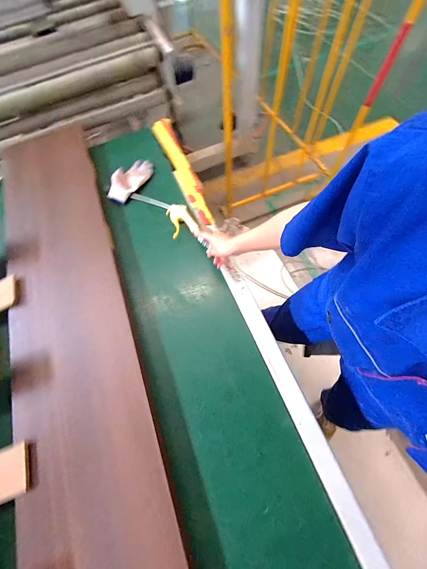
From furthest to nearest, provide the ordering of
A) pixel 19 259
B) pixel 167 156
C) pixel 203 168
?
pixel 203 168 > pixel 167 156 > pixel 19 259

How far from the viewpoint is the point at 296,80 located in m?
2.17

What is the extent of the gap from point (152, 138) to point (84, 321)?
0.73 metres

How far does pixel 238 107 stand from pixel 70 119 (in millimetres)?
1103

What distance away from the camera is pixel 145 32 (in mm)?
992

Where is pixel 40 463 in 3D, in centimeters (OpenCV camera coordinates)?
(-34.0, 35.0, 48.4)

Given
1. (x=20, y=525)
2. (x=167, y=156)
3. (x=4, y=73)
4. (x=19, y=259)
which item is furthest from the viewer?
(x=4, y=73)

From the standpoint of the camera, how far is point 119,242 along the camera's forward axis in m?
0.75

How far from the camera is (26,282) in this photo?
0.67 meters

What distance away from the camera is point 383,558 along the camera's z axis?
439mm

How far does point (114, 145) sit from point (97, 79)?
384mm

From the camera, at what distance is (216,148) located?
1.79m

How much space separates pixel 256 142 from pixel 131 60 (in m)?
1.12

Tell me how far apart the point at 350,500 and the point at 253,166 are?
6.467 ft

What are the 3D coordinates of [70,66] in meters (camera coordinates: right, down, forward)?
(-0.599, -0.912, 1.023)

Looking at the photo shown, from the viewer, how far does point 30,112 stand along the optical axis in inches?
43.25

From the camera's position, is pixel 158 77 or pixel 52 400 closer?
pixel 52 400

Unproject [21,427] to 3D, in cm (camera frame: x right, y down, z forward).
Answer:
(-40.0, 29.8, 51.4)

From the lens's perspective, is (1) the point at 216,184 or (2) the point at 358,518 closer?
(2) the point at 358,518

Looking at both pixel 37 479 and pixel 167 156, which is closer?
pixel 37 479

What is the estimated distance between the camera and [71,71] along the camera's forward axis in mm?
1040

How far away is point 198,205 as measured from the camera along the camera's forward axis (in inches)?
30.49

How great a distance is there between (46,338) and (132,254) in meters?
0.31
